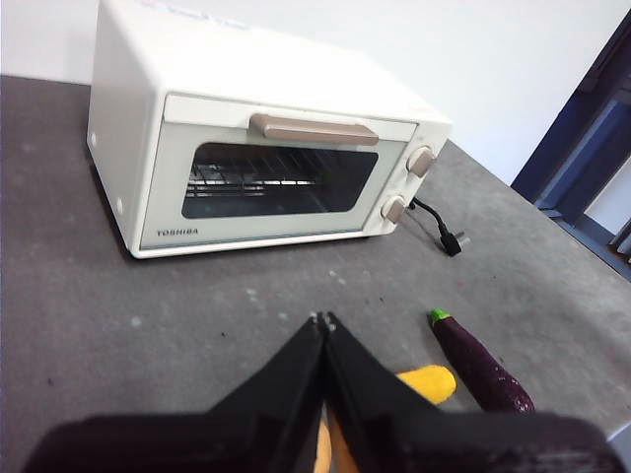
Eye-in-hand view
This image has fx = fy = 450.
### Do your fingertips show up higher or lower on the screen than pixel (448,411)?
In the picture, the fingertips appear higher than pixel (448,411).

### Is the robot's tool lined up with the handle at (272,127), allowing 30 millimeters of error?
No

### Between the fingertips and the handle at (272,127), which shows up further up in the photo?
In the photo, the handle at (272,127) appears further up.

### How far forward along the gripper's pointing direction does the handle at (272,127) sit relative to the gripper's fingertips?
It's 283 millimeters.

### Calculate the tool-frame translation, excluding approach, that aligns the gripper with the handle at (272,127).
You'd move 44 millimeters to the left and 25 millimeters up.

